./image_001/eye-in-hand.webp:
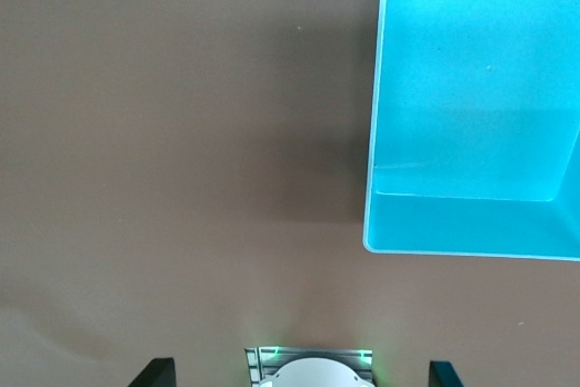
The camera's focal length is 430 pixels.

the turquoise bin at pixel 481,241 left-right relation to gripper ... Right
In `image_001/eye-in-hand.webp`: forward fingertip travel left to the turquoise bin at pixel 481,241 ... 0.273 metres
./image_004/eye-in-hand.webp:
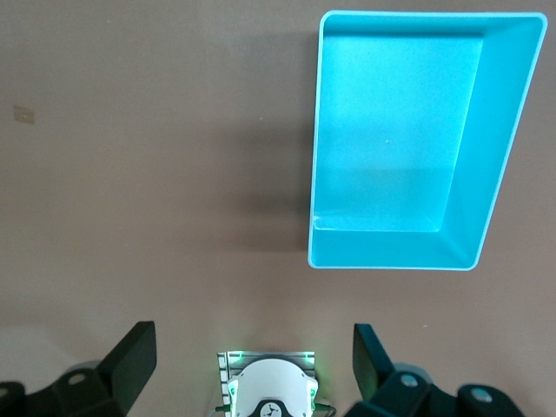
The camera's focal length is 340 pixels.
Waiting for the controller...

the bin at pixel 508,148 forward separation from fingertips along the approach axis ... 0.251 metres
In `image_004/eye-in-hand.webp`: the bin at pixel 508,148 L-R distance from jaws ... 0.290 metres to the right
